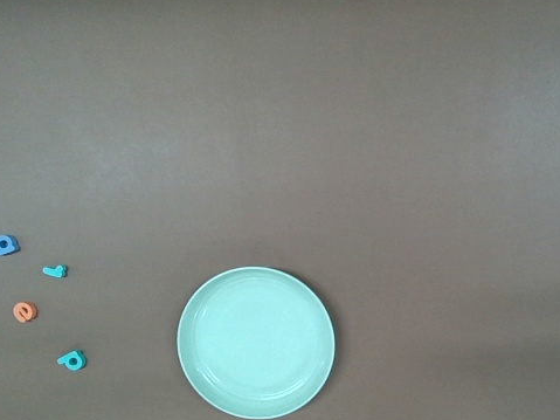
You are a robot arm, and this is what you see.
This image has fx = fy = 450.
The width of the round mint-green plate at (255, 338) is 196 millimetres.
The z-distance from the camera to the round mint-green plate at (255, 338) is 585 millimetres.
